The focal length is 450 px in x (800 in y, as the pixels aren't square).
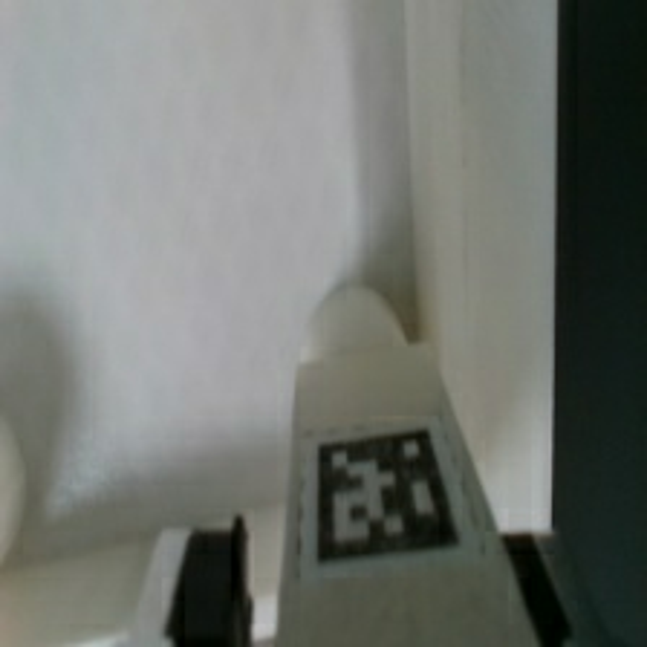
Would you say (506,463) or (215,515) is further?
(215,515)

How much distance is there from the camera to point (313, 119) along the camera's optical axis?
12.0 centimetres

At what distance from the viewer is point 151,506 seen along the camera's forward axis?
0.446ft

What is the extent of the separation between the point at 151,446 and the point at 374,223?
7.4 cm

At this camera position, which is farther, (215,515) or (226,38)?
(215,515)

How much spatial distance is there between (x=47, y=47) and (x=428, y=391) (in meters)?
0.10

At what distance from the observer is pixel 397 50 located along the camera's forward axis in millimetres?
118

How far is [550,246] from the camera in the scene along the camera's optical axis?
10.3 cm

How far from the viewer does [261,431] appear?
0.13m

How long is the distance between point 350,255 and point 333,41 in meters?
0.03

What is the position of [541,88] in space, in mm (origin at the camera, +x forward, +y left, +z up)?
(97, -45, 27)

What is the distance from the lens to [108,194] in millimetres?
121

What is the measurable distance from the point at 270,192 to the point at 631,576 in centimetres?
13.9

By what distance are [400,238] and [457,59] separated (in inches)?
1.47

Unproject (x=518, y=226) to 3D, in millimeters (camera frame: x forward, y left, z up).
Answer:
(101, -42, 11)

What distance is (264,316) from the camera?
128 mm

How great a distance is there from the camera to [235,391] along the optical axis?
13.2 cm

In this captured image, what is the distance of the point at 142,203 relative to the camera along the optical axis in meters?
0.12

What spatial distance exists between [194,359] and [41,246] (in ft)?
0.14

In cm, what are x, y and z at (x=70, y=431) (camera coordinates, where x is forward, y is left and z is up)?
(13.1, 7.4, -1.8)

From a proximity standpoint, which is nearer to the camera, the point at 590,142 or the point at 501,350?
the point at 501,350
